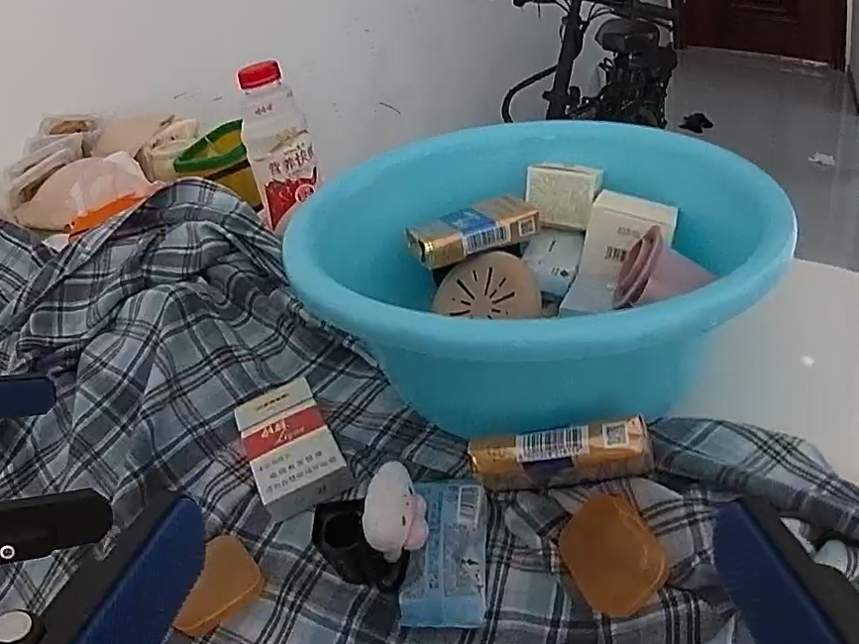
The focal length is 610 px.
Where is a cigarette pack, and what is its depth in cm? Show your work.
Location: (603, 451)
Edges: (471, 469), (650, 443)
Apparent span = √((650 − 471)² + (469 − 443)²) = 181 px
Real span ≈ 8.6 cm
Distance from the camera = focal length × real span ÷ apparent span = 610 × 8.6 ÷ 181 = 29.0 cm
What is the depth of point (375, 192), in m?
0.437
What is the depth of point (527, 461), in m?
0.281
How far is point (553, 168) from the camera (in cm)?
43.0
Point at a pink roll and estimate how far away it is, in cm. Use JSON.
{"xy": [653, 271], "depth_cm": 34.1}
